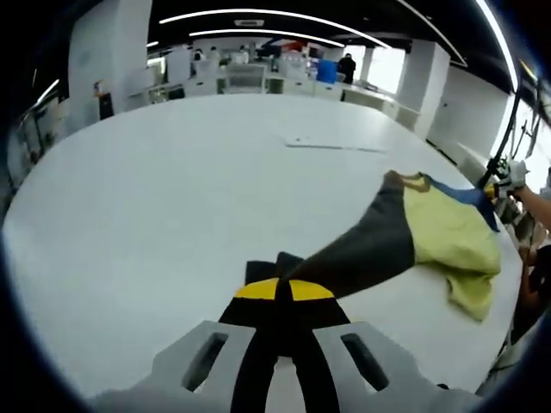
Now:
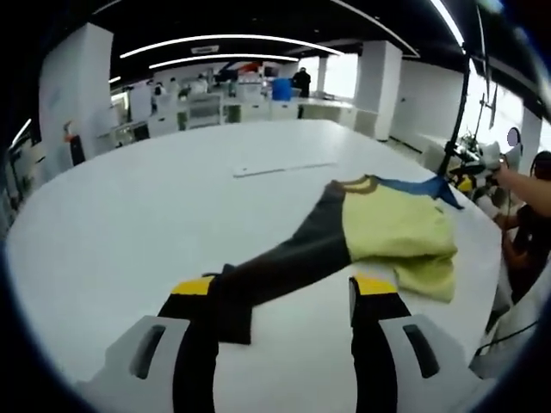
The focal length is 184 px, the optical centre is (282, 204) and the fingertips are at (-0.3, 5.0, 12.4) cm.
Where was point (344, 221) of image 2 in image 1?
[408, 218]
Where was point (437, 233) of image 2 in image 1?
[488, 250]
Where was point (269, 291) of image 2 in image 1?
[338, 289]
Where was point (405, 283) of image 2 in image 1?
[456, 296]
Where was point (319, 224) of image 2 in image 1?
[384, 215]
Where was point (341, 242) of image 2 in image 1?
[407, 239]
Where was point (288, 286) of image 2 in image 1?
[359, 285]
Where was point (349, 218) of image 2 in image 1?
[411, 216]
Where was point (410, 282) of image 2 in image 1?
[460, 296]
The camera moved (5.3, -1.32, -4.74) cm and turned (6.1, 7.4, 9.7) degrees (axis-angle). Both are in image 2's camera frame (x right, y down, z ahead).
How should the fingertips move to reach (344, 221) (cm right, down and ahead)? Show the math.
In image 1: (408, 218)
Lens distortion: too large to triangulate
Depth ~ 29.1 cm
Right of the camera ~ 10.3 cm
Down from the camera ~ 2.8 cm
Offset = (right, down, depth) - fingertips = (10.3, 2.8, 29.1) - (-0.3, 5.0, 12.4) = (10.6, -2.2, 16.7) cm
If I closed now, would that point be between the fingertips? no
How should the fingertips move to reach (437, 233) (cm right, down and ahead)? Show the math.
In image 1: (488, 250)
Lens distortion: too large to triangulate
Depth ~ 20.6 cm
Right of the camera ~ 24.1 cm
Down from the camera ~ 4.5 cm
Offset = (right, down, depth) - fingertips = (24.1, 4.5, 20.6) - (-0.3, 5.0, 12.4) = (24.4, -0.5, 8.2) cm
If I closed now, would that point be between the fingertips? no
